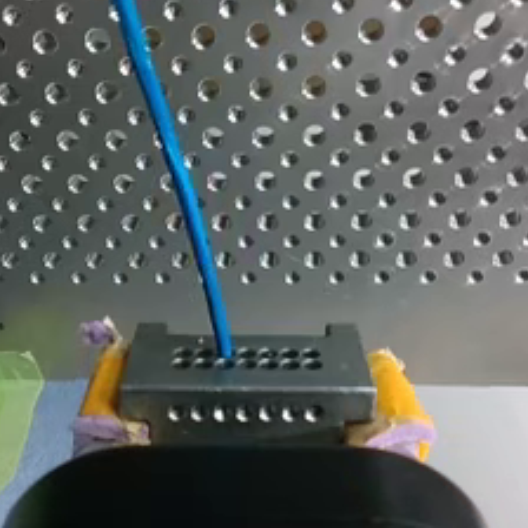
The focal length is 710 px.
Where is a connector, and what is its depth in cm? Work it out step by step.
Pixel: (243, 371)
Endpoints: (121, 382), (373, 385)
Span in pixels = sqrt((373 - 121)^2 + (385 - 382)^2) = 252 px
Real span: about 4.5 cm
Depth = focal length * real span / span in pixels = 710 * 4.5 / 252 = 12.7 cm
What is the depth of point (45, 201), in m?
0.308
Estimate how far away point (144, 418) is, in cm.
12.8
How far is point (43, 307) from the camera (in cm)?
34.5
